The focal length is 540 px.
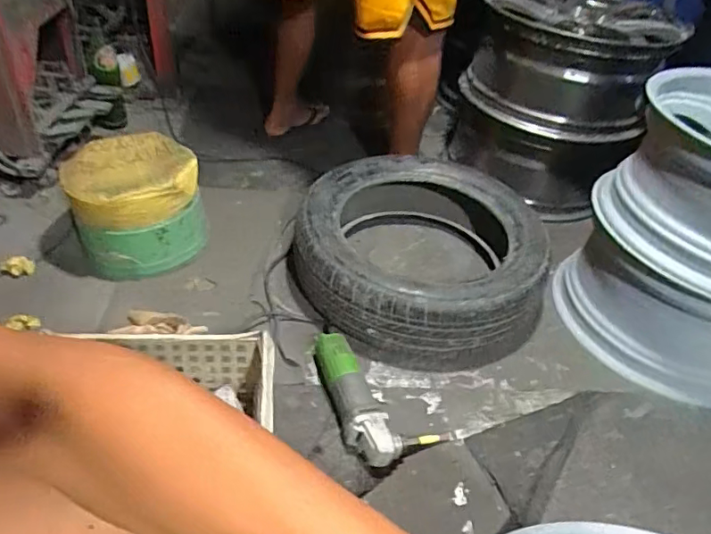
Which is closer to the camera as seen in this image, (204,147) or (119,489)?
(119,489)

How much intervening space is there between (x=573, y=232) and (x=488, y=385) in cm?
62.6

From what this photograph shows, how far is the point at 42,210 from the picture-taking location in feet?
4.19

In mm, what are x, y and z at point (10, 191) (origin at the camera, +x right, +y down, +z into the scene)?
(-801, -175, 1244)

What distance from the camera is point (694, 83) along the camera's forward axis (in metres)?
0.96

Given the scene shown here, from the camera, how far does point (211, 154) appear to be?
1.47m

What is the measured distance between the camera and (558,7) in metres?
1.28

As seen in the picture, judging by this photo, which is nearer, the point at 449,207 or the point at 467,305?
the point at 467,305

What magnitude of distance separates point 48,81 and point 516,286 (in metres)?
1.25

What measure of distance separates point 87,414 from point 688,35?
4.392 feet

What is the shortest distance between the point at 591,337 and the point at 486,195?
0.36 metres

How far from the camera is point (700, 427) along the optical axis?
2.949ft

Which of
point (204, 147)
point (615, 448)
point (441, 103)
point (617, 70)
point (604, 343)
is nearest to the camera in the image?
point (615, 448)

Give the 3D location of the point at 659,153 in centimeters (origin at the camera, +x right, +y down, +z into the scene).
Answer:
(51.9, -19.4, 91.5)

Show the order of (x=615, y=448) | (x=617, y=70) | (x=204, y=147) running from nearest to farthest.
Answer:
(x=615, y=448)
(x=617, y=70)
(x=204, y=147)

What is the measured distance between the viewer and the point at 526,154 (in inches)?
51.30

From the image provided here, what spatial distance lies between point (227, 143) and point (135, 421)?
136.1 centimetres

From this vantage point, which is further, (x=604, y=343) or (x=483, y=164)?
(x=483, y=164)

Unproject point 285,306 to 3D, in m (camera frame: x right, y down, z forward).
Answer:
(-0.134, 0.075, 1.016)

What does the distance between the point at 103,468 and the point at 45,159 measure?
121.2 cm

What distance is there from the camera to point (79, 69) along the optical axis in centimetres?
141.4

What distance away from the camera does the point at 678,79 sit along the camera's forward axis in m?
0.96

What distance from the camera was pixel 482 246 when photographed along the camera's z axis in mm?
1221
